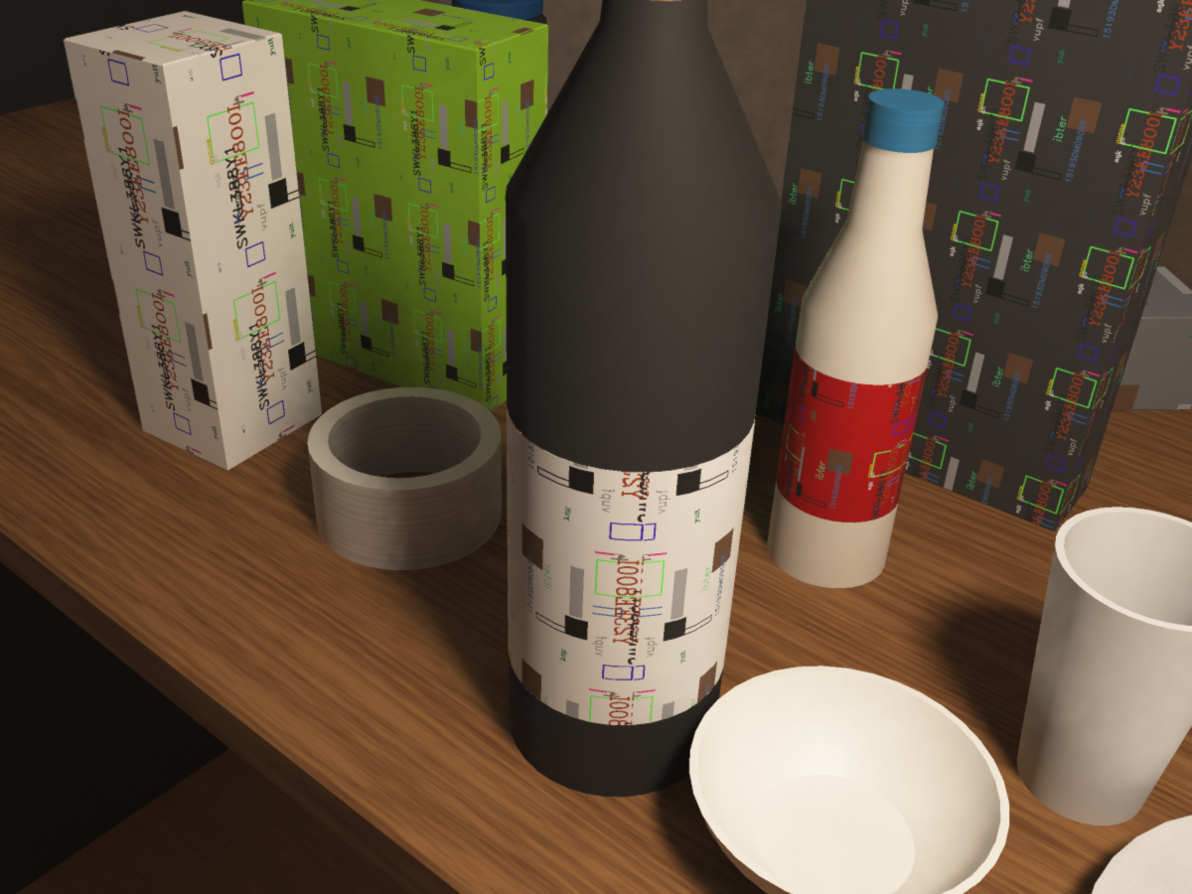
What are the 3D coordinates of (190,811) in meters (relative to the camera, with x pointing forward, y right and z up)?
(1.625, -0.554, -0.497)

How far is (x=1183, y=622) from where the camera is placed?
0.459 m

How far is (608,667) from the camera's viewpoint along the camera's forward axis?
1.418ft

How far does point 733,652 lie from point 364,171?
0.336 metres

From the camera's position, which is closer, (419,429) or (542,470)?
(542,470)

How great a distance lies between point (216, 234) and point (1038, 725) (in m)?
0.436

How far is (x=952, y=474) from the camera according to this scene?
65.2cm

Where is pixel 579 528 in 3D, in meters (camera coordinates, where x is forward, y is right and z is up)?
(0.402, -0.006, -0.028)

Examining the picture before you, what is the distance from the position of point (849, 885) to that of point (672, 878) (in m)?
0.064

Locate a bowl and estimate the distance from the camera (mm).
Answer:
(846,786), 473 mm

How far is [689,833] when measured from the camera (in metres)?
0.456

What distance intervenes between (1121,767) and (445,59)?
0.444 metres

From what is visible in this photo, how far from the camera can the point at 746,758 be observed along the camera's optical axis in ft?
1.541

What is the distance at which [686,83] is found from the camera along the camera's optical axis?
1.119ft

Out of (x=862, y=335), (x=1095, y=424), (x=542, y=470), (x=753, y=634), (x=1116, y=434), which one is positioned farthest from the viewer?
(x=1116, y=434)

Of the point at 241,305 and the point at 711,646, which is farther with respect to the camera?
the point at 241,305

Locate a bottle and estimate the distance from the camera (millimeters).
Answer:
(860, 360), 515 millimeters

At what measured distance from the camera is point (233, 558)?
1.922 ft

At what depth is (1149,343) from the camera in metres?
0.712
